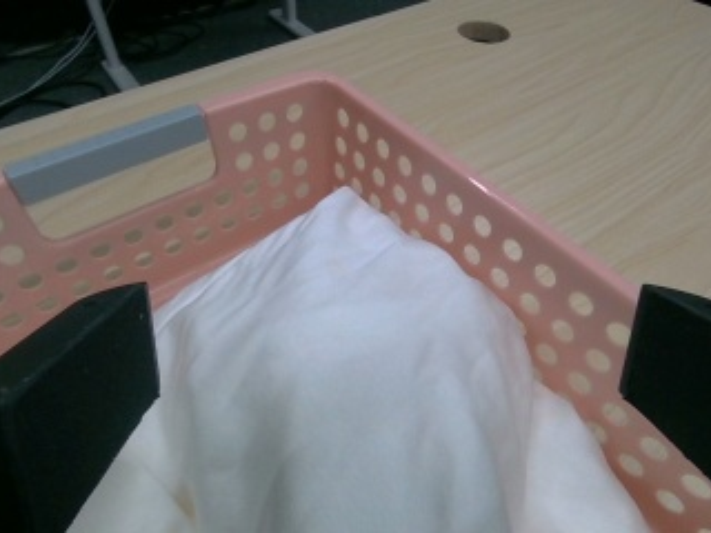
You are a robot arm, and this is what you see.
### longest dimension the grey handle @ (74, 165)
I need it in inches.
3

### Find the depth of the white fabric @ (354, 416). I need it in inches.
5

### the depth at the grey handle @ (74, 165) (inches)?
7

### teleop here, will the grey handle @ (74, 165) fit between the pads at 1.2 inches open? Return a boolean.
true

